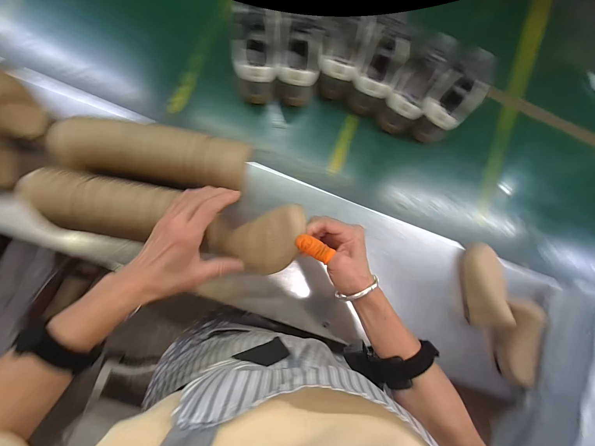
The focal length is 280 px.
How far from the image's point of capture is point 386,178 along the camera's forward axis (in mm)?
619

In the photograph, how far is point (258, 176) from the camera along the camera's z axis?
54.2 cm

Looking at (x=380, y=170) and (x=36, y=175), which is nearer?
(x=36, y=175)

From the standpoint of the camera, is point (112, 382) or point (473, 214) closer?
point (473, 214)

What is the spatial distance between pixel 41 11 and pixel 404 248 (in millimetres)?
872

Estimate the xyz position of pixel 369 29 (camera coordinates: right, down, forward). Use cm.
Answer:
(15.1, -40.8, 58.9)

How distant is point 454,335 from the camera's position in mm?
627

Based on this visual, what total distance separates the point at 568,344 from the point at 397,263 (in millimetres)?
335

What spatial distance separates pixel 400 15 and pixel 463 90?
214mm

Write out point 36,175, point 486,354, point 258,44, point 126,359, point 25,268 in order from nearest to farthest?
point 36,175, point 258,44, point 486,354, point 25,268, point 126,359

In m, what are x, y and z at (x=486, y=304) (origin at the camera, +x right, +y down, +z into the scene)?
(0.365, 0.158, 0.542)

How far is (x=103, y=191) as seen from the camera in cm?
35.5

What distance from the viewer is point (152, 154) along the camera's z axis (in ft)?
1.22

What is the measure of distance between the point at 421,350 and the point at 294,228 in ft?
0.69

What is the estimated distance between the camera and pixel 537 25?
2.327 feet

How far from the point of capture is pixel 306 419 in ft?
0.66

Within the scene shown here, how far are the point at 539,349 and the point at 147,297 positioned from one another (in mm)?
705

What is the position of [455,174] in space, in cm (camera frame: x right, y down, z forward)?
(35.4, -11.0, 62.8)

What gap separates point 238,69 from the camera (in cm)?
51.3

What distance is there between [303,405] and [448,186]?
0.57 meters

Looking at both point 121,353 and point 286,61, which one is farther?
point 121,353

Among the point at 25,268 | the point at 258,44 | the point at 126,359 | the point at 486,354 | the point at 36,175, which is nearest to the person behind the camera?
the point at 36,175

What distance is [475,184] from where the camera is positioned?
24.83 inches
